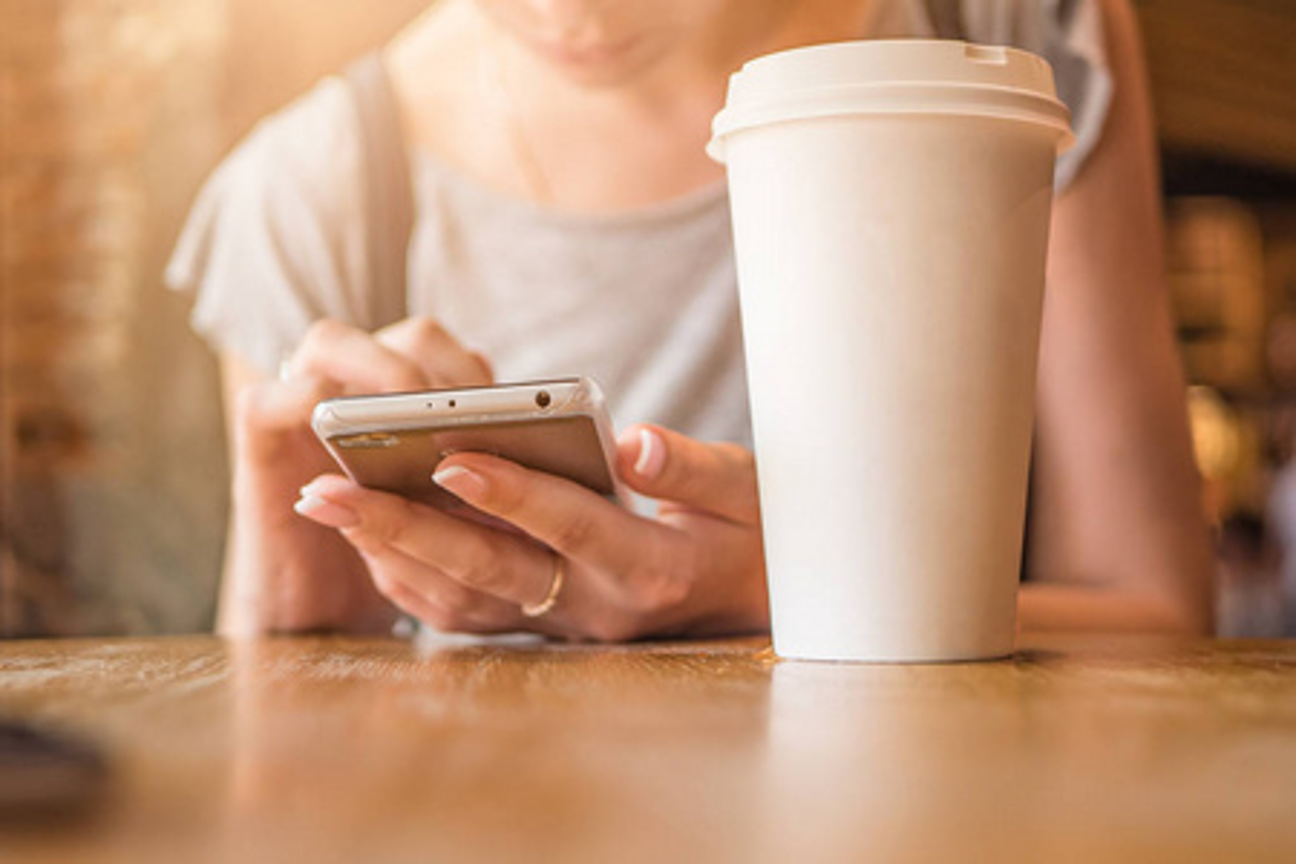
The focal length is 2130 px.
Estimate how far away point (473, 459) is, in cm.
57.7
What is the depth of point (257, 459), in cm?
75.2
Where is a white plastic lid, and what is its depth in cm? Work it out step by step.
Location: (891, 87)
Endpoints: (730, 90), (1052, 82)
Apparent span = √((1052 - 730)² + (90 - 82)²) = 322 px
Actual span ≈ 8.2 cm
Distance = focal length × actual span / apparent span = 2130 × 8.2 / 322 = 54.2 cm
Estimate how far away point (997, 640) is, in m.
0.558
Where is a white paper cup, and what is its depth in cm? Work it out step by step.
Location: (894, 335)
Endpoints: (894, 41), (894, 658)
Apparent span = 658 - 41 = 617 px
Actual span ≈ 15.9 cm
Distance = focal length × actual span / apparent span = 2130 × 15.9 / 617 = 54.9 cm
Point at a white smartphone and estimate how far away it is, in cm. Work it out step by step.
Location: (470, 427)
Endpoints: (315, 433), (612, 430)
Apparent span = √((612 - 315)² + (433 - 430)²) = 297 px
Actual span ≈ 8.0 cm
Distance = focal length × actual span / apparent span = 2130 × 8.0 / 297 = 57.4 cm
